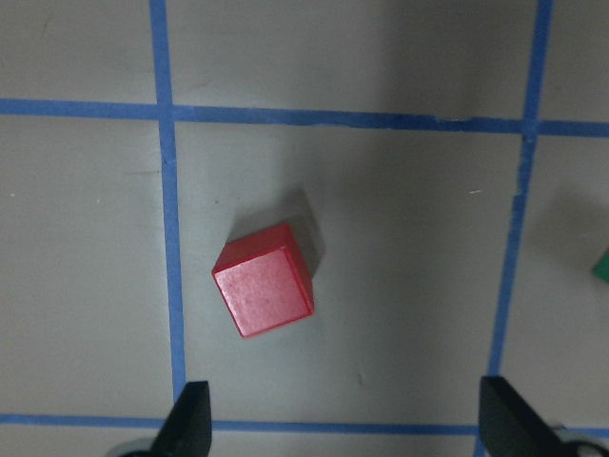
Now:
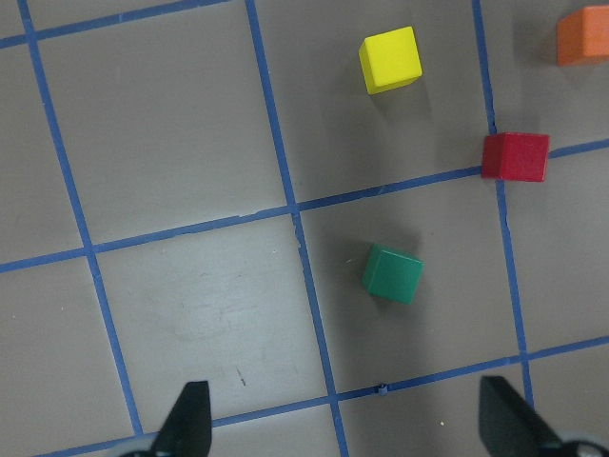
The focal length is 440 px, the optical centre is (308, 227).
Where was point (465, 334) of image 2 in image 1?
out of view
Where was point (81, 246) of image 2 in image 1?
[153, 101]
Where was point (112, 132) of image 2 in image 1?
out of view
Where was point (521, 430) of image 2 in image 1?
on the gripper
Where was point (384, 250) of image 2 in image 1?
out of view
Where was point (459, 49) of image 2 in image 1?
out of view
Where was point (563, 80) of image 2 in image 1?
out of view
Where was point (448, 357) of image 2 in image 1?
out of view
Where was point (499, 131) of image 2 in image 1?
out of view
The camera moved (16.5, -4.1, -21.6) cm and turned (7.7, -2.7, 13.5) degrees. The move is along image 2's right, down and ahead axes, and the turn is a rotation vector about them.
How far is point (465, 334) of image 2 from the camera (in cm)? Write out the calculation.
Same point in image 1: out of view, so can't triangulate
Depth by eye ≈ 53.9 cm
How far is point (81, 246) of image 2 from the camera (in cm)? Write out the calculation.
Same point in image 1: (153, 101)
Lens distortion: small
With the camera's turn undone = (153, 101) rotated by (-7.7, 2.7, -13.5) degrees = (162, 199)
Shift in x = 162 - 81 = 81 px
Pixels from centre = 162 - 308 = -146 px
Depth = (focal length × move right - pixels from centre × move ahead) / shift = (440 × 16.5 - (-146) × (-21.6)) / 81 = (7260 - 3153.6) / 81 = 4106.4 / 81 = 50.7 cm
